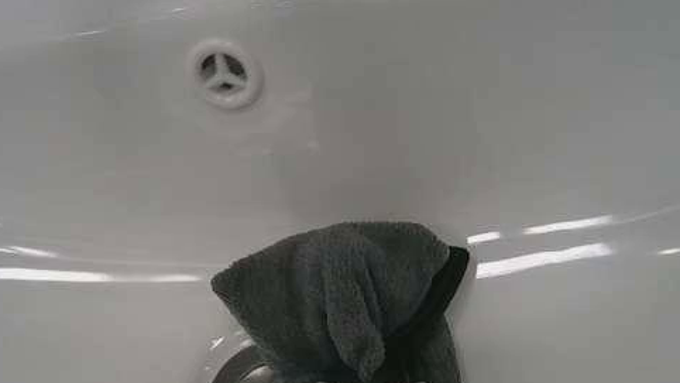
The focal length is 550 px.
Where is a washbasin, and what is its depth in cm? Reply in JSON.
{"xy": [423, 96], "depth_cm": 19.8}
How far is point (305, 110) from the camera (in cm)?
20.7
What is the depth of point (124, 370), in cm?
26.5
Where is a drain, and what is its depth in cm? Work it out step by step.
Pixel: (226, 77)
Opposite edges: (196, 46), (251, 102)
Size in pixels = √((251 - 196)² + (102 - 46)²) = 78 px
True size ≈ 2.8 cm
Distance = focal length · true size / size in pixels = 550 · 2.8 / 78 = 19.7 cm
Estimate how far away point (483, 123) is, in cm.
20.5
